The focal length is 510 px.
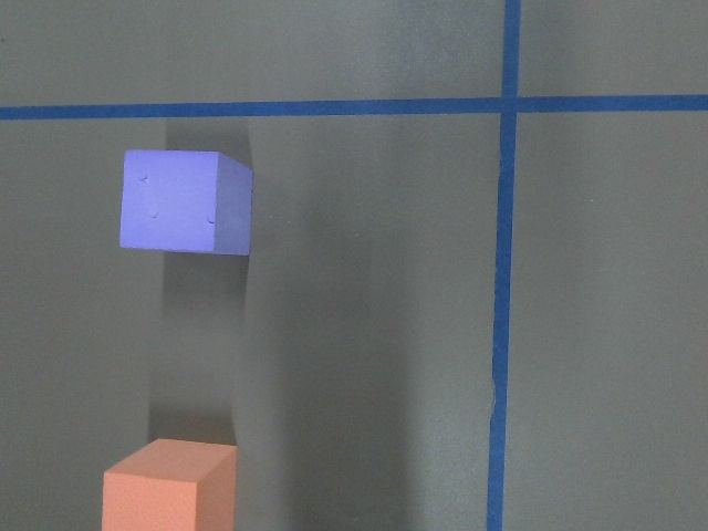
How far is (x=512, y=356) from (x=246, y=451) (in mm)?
196

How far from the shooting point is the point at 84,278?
38.0 centimetres

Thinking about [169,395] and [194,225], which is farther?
[169,395]

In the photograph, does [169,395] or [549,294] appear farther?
[169,395]

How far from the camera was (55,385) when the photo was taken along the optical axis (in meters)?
0.383

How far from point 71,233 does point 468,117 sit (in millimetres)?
301

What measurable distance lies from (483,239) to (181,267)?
21.4 cm

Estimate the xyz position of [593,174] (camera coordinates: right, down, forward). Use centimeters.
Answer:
(15.4, -5.8, 32.9)

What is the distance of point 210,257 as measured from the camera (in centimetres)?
36.6

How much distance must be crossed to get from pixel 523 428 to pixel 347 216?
183 mm

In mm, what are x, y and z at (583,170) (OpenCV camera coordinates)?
(148, -60, 330)

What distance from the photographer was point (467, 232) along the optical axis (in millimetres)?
340

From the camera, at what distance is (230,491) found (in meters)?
0.352

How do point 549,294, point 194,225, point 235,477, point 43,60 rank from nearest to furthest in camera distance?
point 194,225 < point 549,294 < point 235,477 < point 43,60

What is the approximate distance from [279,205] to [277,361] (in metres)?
0.110

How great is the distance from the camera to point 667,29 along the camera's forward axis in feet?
1.060

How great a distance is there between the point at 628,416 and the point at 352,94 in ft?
0.915

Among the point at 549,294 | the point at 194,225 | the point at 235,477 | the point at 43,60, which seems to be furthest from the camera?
the point at 43,60

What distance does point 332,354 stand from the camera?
0.353 metres

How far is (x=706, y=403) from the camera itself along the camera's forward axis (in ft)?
1.042

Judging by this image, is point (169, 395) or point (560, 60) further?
point (169, 395)

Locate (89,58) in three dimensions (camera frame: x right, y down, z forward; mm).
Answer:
(-199, -154, 382)

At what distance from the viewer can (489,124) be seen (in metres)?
0.339
